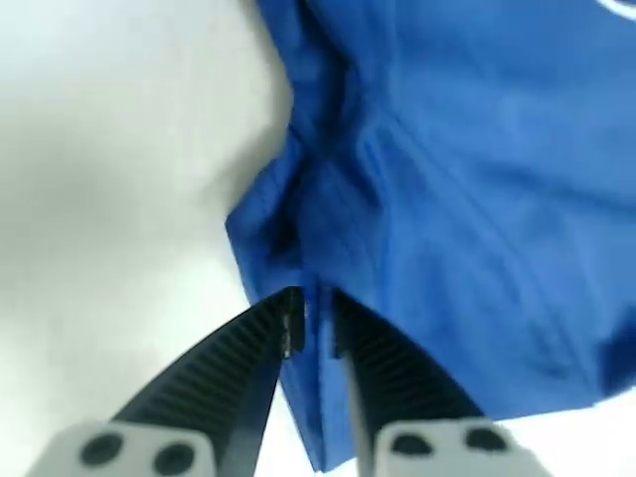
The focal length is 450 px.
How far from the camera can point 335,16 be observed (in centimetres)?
12.9

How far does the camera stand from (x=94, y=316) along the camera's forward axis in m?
0.156

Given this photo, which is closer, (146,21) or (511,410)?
(146,21)

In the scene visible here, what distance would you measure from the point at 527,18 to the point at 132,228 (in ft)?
0.468

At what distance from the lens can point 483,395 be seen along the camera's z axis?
0.170 m

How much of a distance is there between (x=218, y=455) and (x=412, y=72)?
11.3 centimetres

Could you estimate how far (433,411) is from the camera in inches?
3.38

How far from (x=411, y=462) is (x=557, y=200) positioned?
0.118 m

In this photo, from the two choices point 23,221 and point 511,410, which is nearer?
point 23,221

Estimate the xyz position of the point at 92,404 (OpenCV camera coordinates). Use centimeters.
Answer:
(-8.6, 6.0, 16.4)

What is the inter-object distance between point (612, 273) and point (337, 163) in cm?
11.1

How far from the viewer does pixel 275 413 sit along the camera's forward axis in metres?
0.171

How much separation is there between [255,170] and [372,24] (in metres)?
0.057

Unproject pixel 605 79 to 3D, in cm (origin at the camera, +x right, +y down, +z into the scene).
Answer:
(9.1, -5.3, 14.8)

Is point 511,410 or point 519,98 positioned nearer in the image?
point 519,98

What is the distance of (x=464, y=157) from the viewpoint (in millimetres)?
146

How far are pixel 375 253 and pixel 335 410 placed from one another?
0.063 m

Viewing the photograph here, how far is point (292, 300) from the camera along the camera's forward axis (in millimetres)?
128

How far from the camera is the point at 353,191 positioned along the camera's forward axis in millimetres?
141

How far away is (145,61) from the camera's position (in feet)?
0.451

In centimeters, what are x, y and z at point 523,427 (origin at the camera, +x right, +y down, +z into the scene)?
(7.9, 7.7, 18.3)
